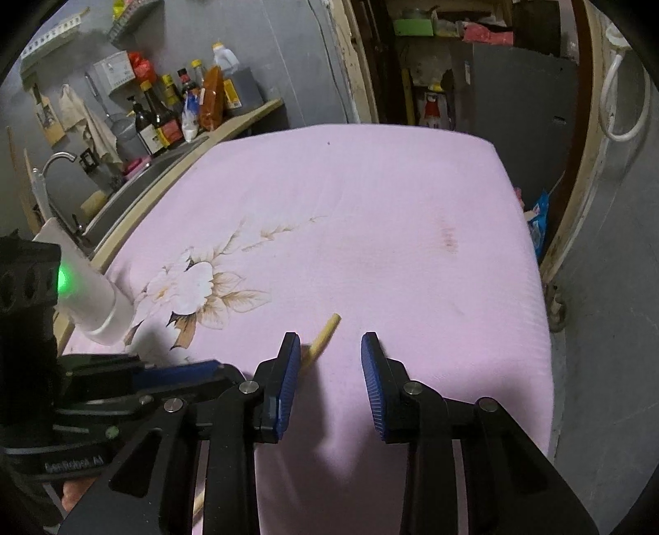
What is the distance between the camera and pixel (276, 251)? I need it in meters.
about 0.188 meters

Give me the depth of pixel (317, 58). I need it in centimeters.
about 48.0 centimeters

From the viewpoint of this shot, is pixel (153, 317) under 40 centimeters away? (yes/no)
yes

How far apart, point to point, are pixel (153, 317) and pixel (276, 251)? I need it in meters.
about 0.126 meters

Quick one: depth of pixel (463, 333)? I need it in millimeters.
about 115 millimeters

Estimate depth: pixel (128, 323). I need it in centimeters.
about 18.9 centimeters

